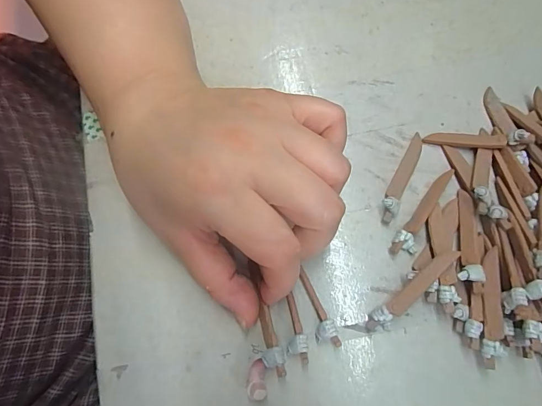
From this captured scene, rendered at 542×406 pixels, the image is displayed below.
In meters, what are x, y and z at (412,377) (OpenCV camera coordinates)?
(0.072, 0.089, 0.183)

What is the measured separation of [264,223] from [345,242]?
0.071 metres

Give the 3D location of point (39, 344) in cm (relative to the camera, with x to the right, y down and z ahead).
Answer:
(-16.6, 10.3, 28.7)

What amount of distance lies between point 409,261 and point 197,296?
0.117 metres

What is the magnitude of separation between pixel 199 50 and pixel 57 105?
203 mm

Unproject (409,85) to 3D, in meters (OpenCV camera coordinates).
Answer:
(0.087, -0.074, 0.230)

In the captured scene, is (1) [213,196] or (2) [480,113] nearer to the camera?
(1) [213,196]

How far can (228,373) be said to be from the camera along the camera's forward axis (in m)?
0.192

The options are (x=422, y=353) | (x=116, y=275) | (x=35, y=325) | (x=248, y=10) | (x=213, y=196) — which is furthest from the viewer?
(x=35, y=325)

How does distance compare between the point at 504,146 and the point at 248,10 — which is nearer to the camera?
the point at 504,146

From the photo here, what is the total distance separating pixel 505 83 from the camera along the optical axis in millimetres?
226

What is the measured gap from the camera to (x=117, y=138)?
184 mm

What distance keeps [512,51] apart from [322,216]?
189 millimetres

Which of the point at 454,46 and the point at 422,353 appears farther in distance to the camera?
the point at 454,46

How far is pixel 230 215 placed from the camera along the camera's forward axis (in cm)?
15.0

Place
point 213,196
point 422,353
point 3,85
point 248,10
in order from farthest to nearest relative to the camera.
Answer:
point 3,85
point 248,10
point 422,353
point 213,196

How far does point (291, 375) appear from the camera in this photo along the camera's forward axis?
18.8cm

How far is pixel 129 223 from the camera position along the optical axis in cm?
22.0

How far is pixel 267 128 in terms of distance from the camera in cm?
16.2

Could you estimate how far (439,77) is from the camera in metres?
0.230

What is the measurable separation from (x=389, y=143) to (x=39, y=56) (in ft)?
1.169

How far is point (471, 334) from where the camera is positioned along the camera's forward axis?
175mm

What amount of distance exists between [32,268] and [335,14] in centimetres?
27.5
